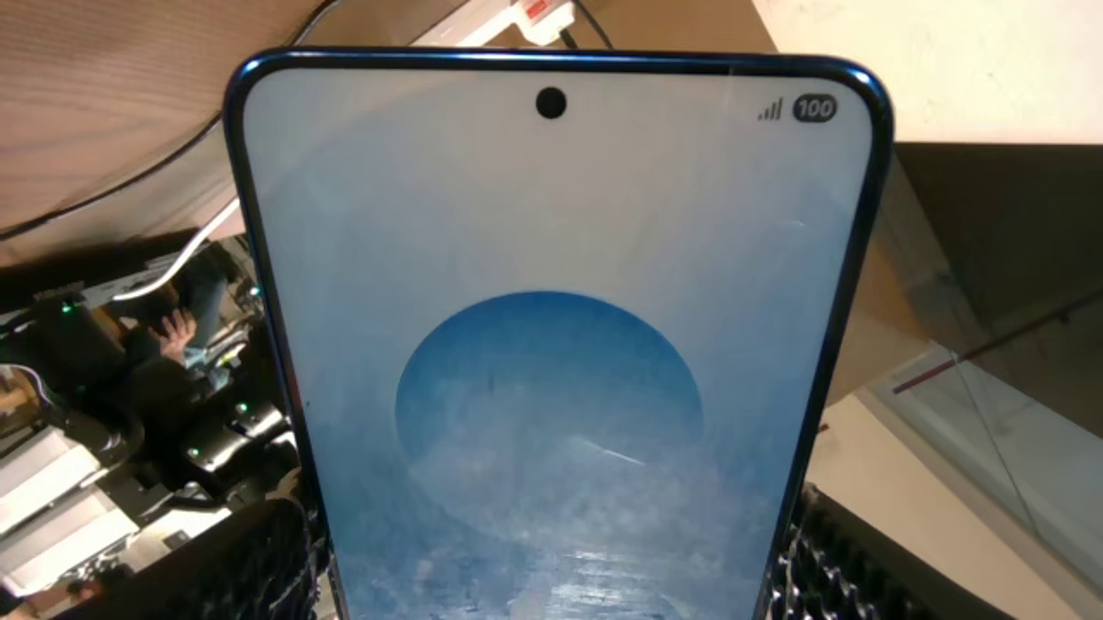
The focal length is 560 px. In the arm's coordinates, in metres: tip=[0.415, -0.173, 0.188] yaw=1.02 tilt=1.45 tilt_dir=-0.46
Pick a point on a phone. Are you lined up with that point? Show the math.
Phone: at (560, 226)
Where the gripper would land if lowered straight down: (550, 508)
Error right in the picture ≈ 0.029 m
Error up in the picture ≈ 0.010 m
Picture right, in the arm's axes = (cos(yaw), sin(yaw)) = (cos(1.02), sin(1.02)) = (0.523, 0.852)
Picture up, in the arm's axes = (-sin(yaw), cos(yaw)) = (-0.852, 0.523)
Move = error right × picture right + error up × picture up = 0.029 × (0.523, 0.852) + 0.010 × (-0.852, 0.523) = (0.007, 0.030) m
Target = tip + move = (0.415, -0.173) + (0.007, 0.030) = (0.422, -0.143) m
Length of the move = √(0.007² + 0.030²) = 0.031 m
Lined up (within 0.02 m)? 0.031 ≥ 0.02, so no
